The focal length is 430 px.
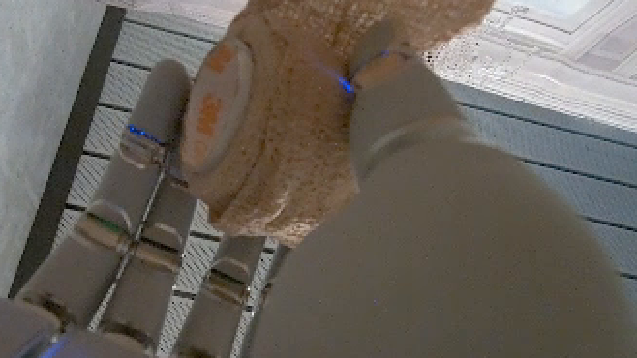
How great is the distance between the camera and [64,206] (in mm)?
1255

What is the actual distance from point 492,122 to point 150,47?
1.43 metres

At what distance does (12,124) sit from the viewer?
99.8 centimetres

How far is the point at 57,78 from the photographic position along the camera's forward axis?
1.26m

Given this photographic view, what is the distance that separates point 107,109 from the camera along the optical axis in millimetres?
1482

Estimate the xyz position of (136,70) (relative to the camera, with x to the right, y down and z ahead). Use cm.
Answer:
(-69.2, -38.2, 160.5)

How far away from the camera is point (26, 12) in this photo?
1.00 m

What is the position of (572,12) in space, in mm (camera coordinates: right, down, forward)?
(369, -222, 815)

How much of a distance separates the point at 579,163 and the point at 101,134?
191.8cm

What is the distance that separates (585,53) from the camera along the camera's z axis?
880mm

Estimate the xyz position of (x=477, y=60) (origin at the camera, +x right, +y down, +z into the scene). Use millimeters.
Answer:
(273, -188, 921)

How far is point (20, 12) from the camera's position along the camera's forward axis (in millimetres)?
974

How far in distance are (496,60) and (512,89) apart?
3.13 inches

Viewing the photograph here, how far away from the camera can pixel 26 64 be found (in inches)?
40.69

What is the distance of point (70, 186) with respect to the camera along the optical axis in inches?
50.96
